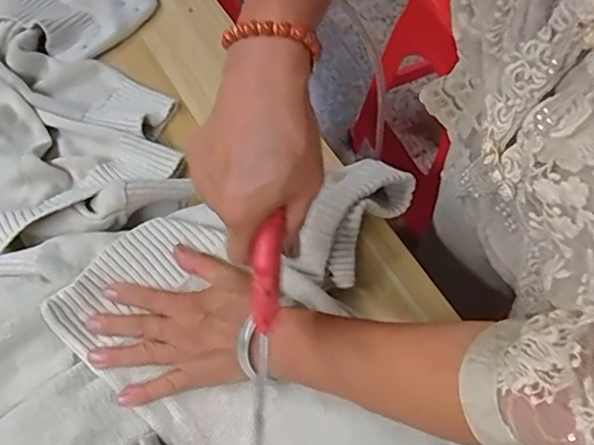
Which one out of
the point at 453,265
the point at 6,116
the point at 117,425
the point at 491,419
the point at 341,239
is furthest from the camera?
the point at 453,265

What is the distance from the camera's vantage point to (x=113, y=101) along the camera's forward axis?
2.026 feet

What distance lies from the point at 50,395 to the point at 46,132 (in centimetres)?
28.8

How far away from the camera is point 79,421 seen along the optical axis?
0.426m

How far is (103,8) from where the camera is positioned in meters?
0.685

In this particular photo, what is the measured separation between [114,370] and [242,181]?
8.74 inches

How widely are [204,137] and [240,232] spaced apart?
0.063 metres

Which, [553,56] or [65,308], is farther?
[65,308]

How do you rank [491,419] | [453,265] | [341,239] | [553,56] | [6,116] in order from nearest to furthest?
[553,56] < [491,419] < [341,239] < [6,116] < [453,265]

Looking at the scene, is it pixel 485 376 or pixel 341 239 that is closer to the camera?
pixel 485 376

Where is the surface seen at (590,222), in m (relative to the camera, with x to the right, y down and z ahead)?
(0.140, 0.000, 0.276)

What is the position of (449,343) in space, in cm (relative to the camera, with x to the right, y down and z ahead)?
(9.3, 7.4, 34.9)

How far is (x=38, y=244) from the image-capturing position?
483 mm

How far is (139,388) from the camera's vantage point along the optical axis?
0.444m

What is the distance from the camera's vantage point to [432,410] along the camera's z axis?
0.338m

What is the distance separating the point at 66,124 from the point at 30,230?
0.153 metres

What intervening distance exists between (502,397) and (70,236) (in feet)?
1.205

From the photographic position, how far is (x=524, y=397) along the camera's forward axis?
0.291 meters

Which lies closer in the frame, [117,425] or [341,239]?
[117,425]

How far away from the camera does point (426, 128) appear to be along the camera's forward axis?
148.1cm

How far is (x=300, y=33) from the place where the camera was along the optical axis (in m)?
0.313

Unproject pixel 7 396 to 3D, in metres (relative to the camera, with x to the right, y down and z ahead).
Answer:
(-0.238, 0.143, 0.450)

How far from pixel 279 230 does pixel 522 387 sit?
0.161 m
